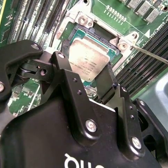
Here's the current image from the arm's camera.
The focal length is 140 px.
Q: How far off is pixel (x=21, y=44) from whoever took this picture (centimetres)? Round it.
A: 10 centimetres
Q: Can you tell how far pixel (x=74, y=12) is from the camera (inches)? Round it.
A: 5 inches
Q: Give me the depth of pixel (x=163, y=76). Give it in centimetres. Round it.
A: 17 centimetres
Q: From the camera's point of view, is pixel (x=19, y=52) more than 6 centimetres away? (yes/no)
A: yes
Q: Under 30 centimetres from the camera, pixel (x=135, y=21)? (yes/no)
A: yes
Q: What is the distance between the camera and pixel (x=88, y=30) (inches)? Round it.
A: 5 inches
